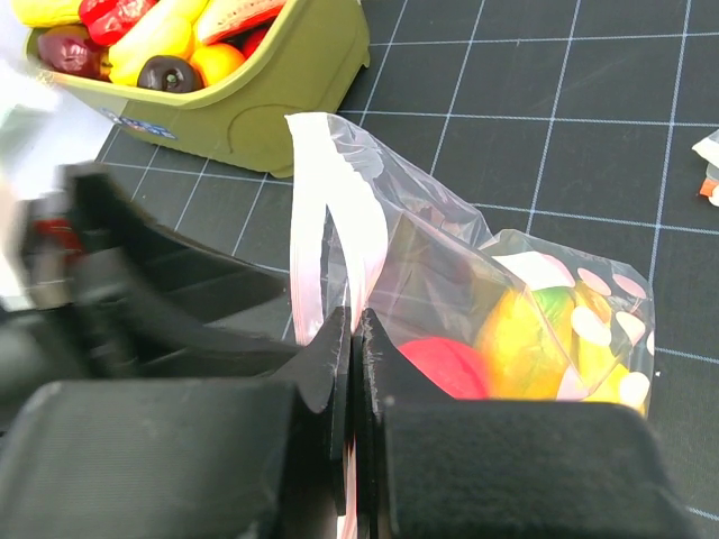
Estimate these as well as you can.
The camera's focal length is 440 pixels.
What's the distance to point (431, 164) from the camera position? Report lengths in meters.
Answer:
It's roughly 0.475 meters from the lens.
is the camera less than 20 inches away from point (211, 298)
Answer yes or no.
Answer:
Yes
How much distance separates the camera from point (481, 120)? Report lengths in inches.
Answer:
18.7 inches from the camera.
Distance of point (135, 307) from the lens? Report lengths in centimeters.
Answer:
13.5 centimeters, roughly.
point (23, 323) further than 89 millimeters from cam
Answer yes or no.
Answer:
Yes
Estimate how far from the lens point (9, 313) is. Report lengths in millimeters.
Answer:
I'd estimate 133 millimeters.
